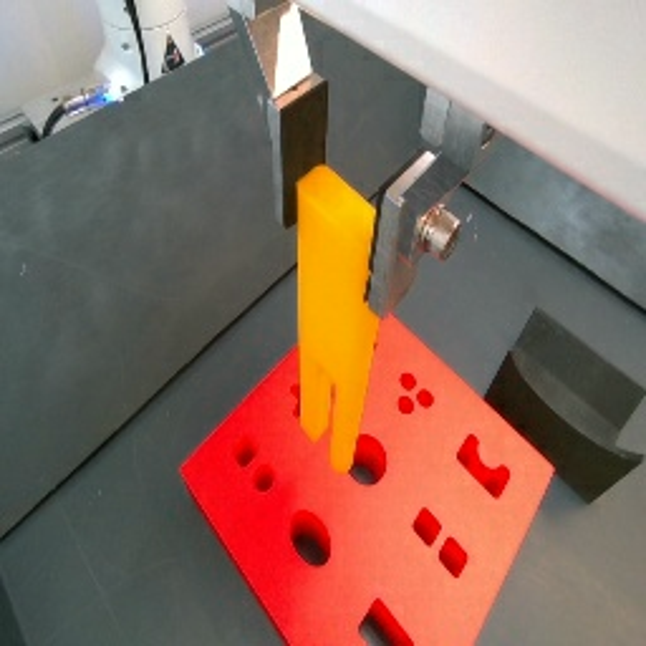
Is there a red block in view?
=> yes
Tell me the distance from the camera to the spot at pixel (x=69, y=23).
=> approximately 70.8 centimeters
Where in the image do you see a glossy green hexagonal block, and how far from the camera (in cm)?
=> I don't see the glossy green hexagonal block anywhere in the frame.
